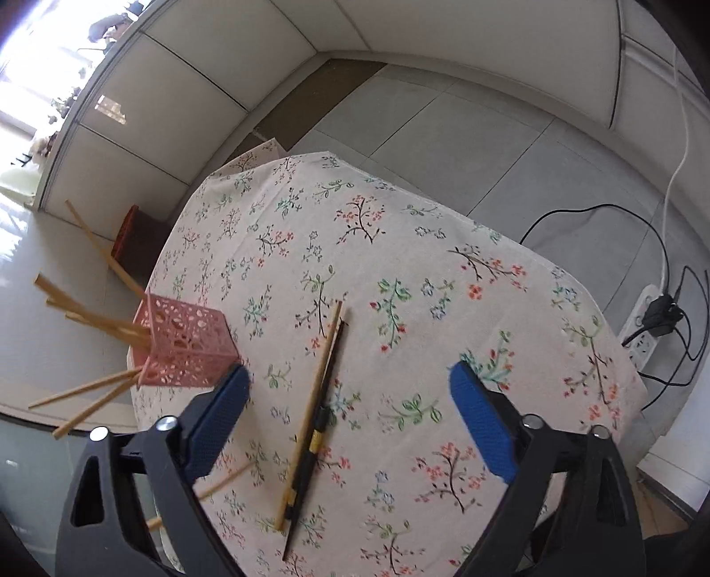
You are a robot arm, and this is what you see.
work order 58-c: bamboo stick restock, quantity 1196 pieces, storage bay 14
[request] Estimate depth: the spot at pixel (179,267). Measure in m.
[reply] 0.389
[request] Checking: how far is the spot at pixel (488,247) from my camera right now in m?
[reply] 0.189
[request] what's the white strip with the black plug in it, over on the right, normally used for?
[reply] powering electrical devices
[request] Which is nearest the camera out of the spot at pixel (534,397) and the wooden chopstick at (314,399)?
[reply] spot at pixel (534,397)
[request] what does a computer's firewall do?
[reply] filters network traffic
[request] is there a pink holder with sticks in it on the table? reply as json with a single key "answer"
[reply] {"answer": "yes"}
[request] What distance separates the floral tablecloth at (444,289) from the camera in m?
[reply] 0.181
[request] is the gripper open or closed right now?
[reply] it's open
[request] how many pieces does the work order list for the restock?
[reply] the work order lists 1196 pieces.
